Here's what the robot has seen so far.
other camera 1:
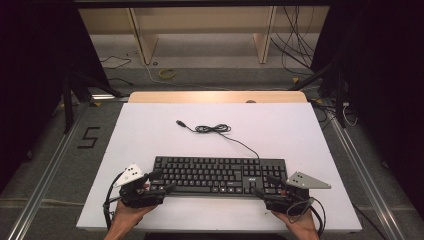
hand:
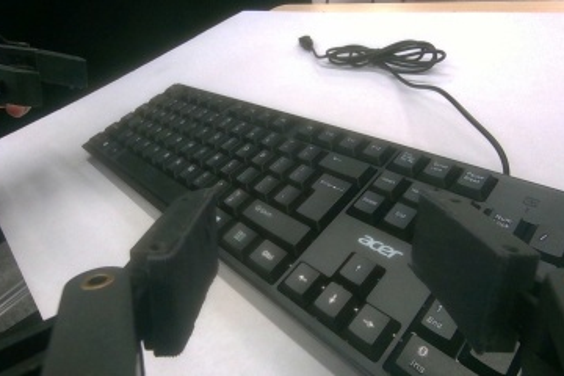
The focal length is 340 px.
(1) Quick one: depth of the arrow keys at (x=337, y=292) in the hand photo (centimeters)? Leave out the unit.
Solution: 16
